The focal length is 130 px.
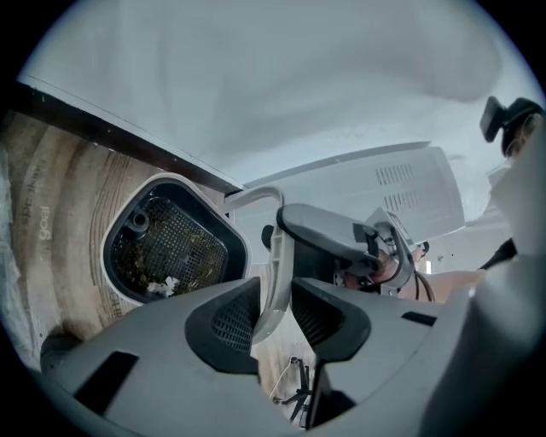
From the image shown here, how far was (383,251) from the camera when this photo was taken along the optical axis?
11.2 cm

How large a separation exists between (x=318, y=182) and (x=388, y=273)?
0.294m

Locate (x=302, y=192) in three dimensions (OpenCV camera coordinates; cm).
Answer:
(8.2, -7.5, 36.6)

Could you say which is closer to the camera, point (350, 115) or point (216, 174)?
point (350, 115)

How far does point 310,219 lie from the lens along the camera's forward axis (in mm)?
102

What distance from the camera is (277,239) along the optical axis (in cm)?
9.7

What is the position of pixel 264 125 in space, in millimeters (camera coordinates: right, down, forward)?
(-20, -187, 225)

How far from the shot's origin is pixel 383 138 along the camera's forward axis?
253 millimetres

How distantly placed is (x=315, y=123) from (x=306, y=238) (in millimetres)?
258

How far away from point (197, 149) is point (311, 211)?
0.301m

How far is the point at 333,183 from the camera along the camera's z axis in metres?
0.332

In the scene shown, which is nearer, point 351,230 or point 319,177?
point 351,230

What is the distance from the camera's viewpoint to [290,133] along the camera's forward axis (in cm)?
25.4

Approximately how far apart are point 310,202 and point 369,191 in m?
0.165

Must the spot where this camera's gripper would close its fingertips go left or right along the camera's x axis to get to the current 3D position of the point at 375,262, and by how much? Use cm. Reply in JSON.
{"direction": "right", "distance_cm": 9.1}

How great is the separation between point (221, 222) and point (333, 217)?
0.204 meters

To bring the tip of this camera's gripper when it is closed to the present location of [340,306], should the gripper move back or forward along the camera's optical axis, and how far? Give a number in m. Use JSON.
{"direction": "back", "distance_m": 0.052}

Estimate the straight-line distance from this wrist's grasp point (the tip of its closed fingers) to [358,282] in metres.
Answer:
0.090

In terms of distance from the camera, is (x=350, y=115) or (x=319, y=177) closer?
(x=350, y=115)

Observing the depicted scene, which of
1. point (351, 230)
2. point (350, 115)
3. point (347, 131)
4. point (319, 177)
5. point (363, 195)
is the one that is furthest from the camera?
point (319, 177)

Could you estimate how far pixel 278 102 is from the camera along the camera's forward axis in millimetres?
178

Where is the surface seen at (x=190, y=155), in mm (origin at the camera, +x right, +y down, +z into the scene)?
(-204, -153, 265)

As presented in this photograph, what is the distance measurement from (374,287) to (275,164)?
14.25 inches

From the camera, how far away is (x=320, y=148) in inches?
12.19

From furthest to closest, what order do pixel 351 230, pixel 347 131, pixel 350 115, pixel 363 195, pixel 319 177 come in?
pixel 319 177 → pixel 363 195 → pixel 347 131 → pixel 350 115 → pixel 351 230

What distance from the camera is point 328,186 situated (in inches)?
13.28

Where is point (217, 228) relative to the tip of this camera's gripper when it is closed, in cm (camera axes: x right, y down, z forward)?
(-12.5, -3.2, 14.1)
